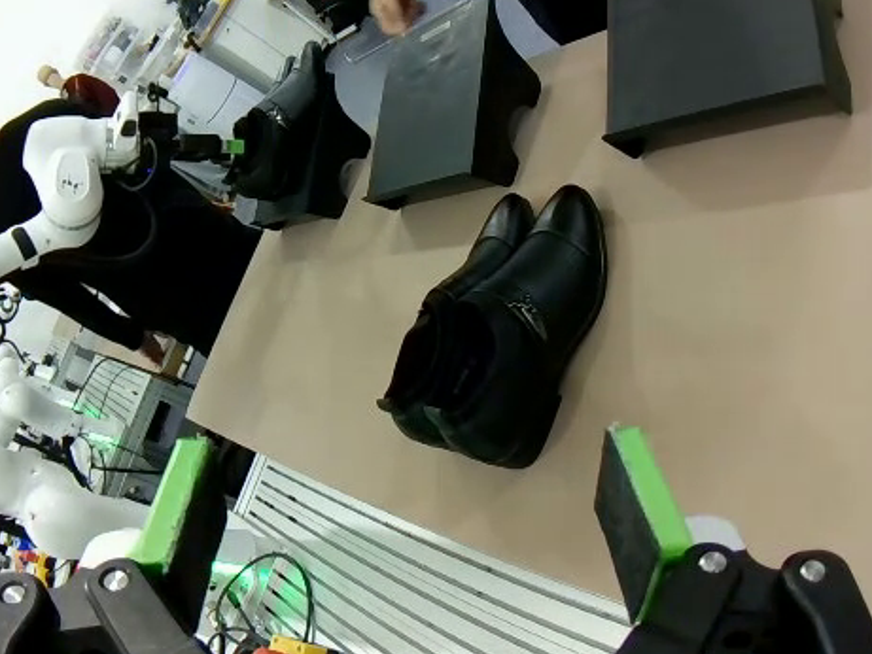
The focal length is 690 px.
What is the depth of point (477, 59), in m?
0.769
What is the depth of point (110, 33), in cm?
450.4
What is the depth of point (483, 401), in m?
0.528
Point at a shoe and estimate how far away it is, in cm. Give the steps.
Pixel: (523, 320)
Edge pixels: (462, 296), (577, 344)
Span in the image = √((577 − 462)² + (344 − 296)²) = 125 px
True span ≈ 10.9 cm
Distance = focal length × true span ÷ span in the image = 690 × 10.9 ÷ 125 = 60.2 cm
